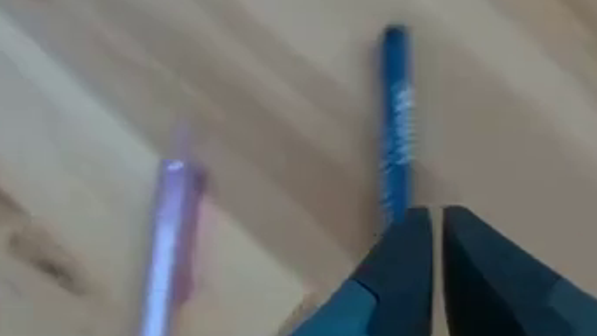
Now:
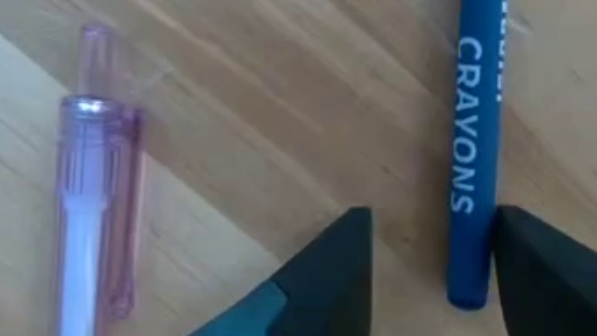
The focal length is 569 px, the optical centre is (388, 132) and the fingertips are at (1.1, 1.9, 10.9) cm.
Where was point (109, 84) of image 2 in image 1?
[187, 152]
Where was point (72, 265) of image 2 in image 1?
[158, 265]
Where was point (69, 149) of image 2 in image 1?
[163, 190]
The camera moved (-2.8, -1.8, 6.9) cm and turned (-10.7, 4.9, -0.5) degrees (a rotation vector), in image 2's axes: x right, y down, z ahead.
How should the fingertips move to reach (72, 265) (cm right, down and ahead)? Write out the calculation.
In image 1: (158, 265)
Lens distortion: small
Corrected for the turn = (158, 265) rotated by (10.7, -4.9, 0.5) degrees = (105, 157)
Disparity in y = 157 - 265 = -108 px
Pixels from centre = 157 - 132 = 25 px
Depth = (focal length · move down - pixels from centre · move ahead) / disparity = (569 · (-1.8) - 25 · 6.9) / (-108) = (-1024.2 - 172.5) / (-108) = -1196.7 / (-108) = 11.1 cm
Right of the camera = (x - centre x) · depth / focal length = (72 - 388) · 11.1 / 569 = -6.2 cm
Down from the camera = (y - centre y) · depth / focal length = (265 - 132) · 11.1 / 569 = 2.6 cm
From the fingertips = (right, down, depth) - fingertips = (-6.2, 2.6, 11.1) - (1.1, 1.9, 10.9) = (-7.3, 0.7, 0.2) cm
Between the fingers? no
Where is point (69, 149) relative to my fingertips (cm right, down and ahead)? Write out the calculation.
In image 1: (163, 190)
Lens distortion: small
Corrected for the turn = (163, 190) rotated by (10.7, -4.9, 0.5) degrees = (105, 81)
Disparity in y = 81 - 149 = -68 px
Pixels from centre = 81 - 132 = -51 px
Depth = (focal length · move down - pixels from centre · move ahead) / disparity = (569 · (-1.8) - (-51) · 6.9) / (-68) = (-1024.2 - (-351.9)) / (-68) = -672.3 / (-68) = 9.9 cm
Right of the camera = (x - centre x) · depth / focal length = (69 - 388) · 9.9 / 569 = -5.6 cm
Down from the camera = (y - centre y) · depth / focal length = (149 - 132) · 9.9 / 569 = 0.3 cm
From the fingertips = (right, down, depth) - fingertips = (-5.6, 0.3, 9.9) - (1.1, 1.9, 10.9) = (-6.7, -1.6, -1.0) cm
Between the fingers? no
